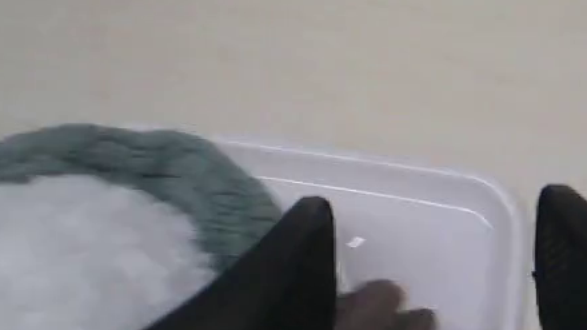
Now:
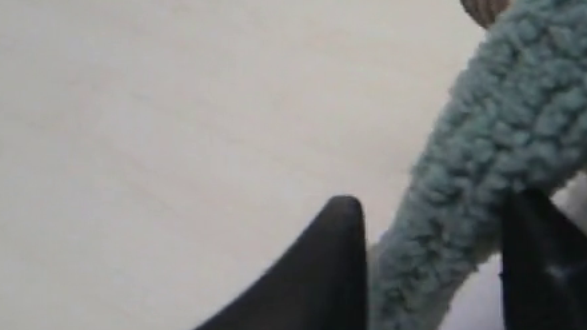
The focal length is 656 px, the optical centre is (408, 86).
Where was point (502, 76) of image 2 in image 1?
out of view
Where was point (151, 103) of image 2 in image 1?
out of view
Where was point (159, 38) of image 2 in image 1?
out of view
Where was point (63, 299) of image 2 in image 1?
out of view
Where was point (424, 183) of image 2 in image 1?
out of view
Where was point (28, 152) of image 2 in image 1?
out of view
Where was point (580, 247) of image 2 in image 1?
on the gripper
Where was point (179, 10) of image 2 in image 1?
out of view
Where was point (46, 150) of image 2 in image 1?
out of view
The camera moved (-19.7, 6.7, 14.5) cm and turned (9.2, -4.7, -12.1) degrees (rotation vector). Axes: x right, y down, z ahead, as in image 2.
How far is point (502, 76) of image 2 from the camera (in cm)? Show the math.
Match in image 1: out of view, so can't triangulate
Estimated depth ≈ 10.0 cm
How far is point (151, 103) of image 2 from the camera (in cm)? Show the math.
Match in image 1: out of view, so can't triangulate
Estimated depth ≈ 29.0 cm
